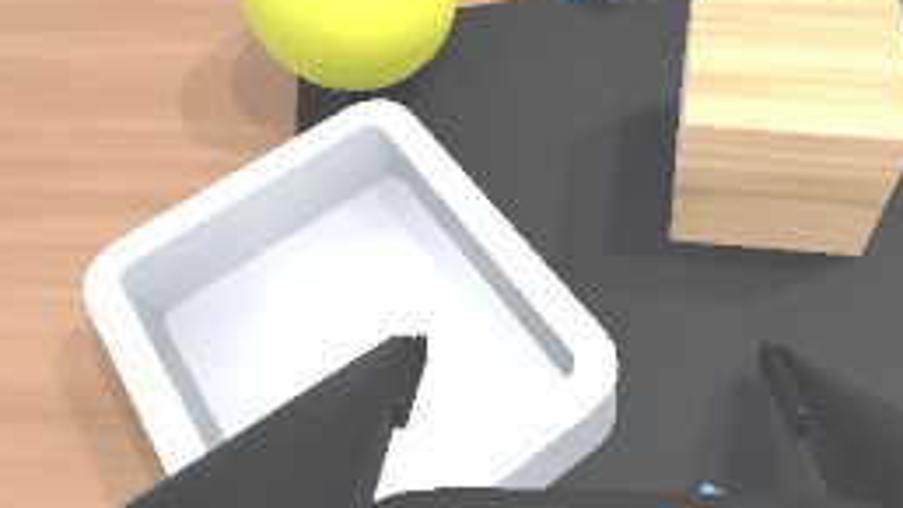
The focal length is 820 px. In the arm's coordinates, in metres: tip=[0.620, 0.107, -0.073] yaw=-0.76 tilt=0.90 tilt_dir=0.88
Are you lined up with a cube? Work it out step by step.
Cube: at (792, 113)
Going straight down, the gripper lands at: (594, 373)
Gap right in the picture ≈ 0.040 m
Gap up in the picture ≈ 0.036 m
Picture right, in the arm's axes = (cos(yaw), sin(yaw)) = (cos(-0.76), sin(-0.76)) = (0.725, -0.689)
Picture up, in the arm's axes = (-sin(yaw), cos(yaw)) = (0.689, 0.725)
Move = gap right * picture right + gap up * picture up = 0.040 * (0.725, -0.689) + 0.036 * (0.689, 0.725) = (0.054, -0.001) m
Goal = tip + move = (0.620, 0.107) + (0.054, -0.001) = (0.674, 0.106) m
Distance to move = sqrt(0.054^2 + (-0.001)^2) = 0.054 m
Lined up (within 0.02 m)? 0.054 >= 0.02, so no
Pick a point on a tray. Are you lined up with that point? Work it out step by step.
Tray: at (341, 285)
Going straight down, the gripper lands at: (594, 373)
Gap right in the picture ≈ -0.061 m
Gap up in the picture ≈ 0.022 m
Picture right, in the arm's axes = (cos(yaw), sin(yaw)) = (cos(-0.76), sin(-0.76)) = (0.725, -0.689)
Picture up, in the arm's axes = (-sin(yaw), cos(yaw)) = (0.689, 0.725)
Move = gap right * picture right + gap up * picture up = -0.061 * (0.725, -0.689) + 0.022 * (0.689, 0.725) = (-0.029, 0.058) m
Goal = tip + move = (0.620, 0.107) + (-0.029, 0.058) = (0.591, 0.165) m
Distance to move = sqrt((-0.029)^2 + 0.058^2) = 0.065 m
Lined up (within 0.02 m)? 0.065 >= 0.02, so no
